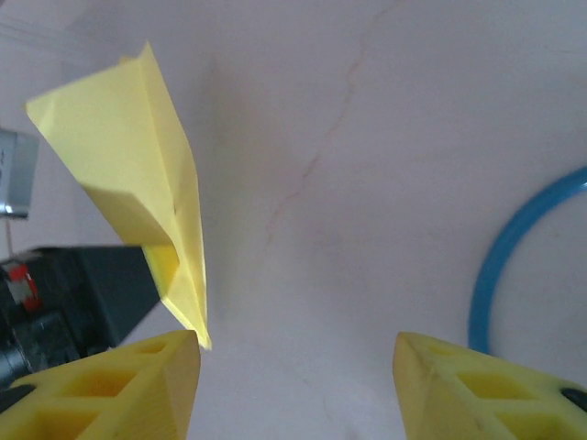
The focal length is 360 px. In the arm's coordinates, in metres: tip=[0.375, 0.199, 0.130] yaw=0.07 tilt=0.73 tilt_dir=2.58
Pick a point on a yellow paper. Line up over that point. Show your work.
Yellow paper: pixel (111, 124)
Spot straight below the gripper: (427, 274)
Offset right in the picture ≈ -0.149 m
Offset up in the picture ≈ 0.081 m
Picture right, in the arm's axes = (cos(yaw), sin(yaw)) = (cos(0.07), sin(0.07)) = (0.998, 0.070)
Picture up, in the arm's axes = (-sin(yaw), cos(yaw)) = (-0.070, 0.998)
Move = offset right × picture right + offset up × picture up = -0.149 × (0.998, 0.070) + 0.081 × (-0.070, 0.998) = (-0.154, 0.070) m
Target = tip + move = (0.375, 0.199) + (-0.154, 0.070) = (0.221, 0.269) m
Distance to move = √((-0.154)² + 0.070²) = 0.169 m
Lined up before the move (within 0.02 m)? 0.169 ≥ 0.02, so no
